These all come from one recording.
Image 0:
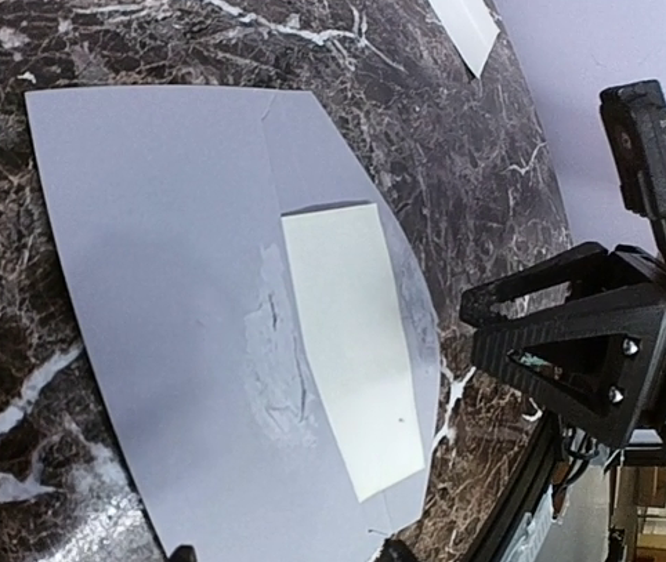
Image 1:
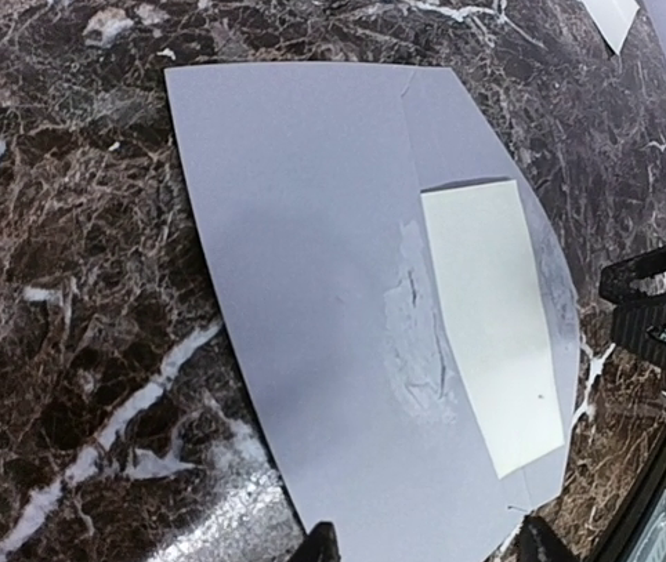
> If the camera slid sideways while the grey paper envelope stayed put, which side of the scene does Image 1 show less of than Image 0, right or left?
right
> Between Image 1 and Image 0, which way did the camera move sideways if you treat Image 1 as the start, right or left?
right
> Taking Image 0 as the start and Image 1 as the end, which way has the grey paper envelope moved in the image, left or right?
right
